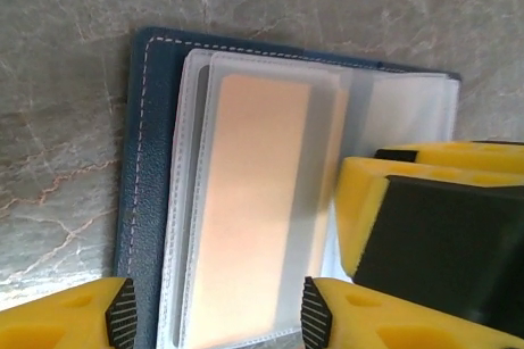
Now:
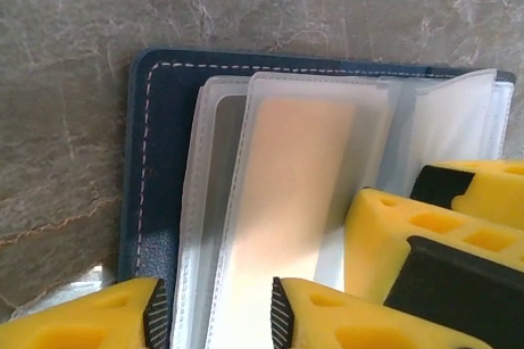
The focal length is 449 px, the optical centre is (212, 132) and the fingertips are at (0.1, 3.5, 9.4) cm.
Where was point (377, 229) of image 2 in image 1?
[359, 182]
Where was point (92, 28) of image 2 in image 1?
[124, 14]
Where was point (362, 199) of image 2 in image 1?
[345, 163]
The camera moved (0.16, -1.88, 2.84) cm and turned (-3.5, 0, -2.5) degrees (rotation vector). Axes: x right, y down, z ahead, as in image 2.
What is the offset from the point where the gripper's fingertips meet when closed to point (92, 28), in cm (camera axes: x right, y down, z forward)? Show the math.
Same point in image 1: (124, 14)
Lens distortion: small
With the camera's turn undone = (124, 14) rotated by (3.5, 0, 2.5) degrees = (128, -20)
Disparity in y = -20 − 28 = -48 px
Pixels from centre = -20 − 132 = -152 px
Depth = (focal length × move down − pixels from centre × move ahead) / disparity = (449 × (-1.88) − (-152) × 2.84) / (-48) = (-844.12 − (-431.68)) / (-48) = -412.44 / (-48) = 8.6 cm
Right of the camera = (x − centre x) × depth / focal length = (92 − 212) × 8.6 / 449 = -2.3 cm
Down from the camera = (y − centre y) × depth / focal length = (28 − 132) × 8.6 / 449 = -2.0 cm
From the fingertips = (right, down, depth) − fingertips = (-2.3, -2.0, 8.6) − (0.1, 3.5, 9.4) = (-2.4, -5.5, -0.8) cm
Between the fingers? no
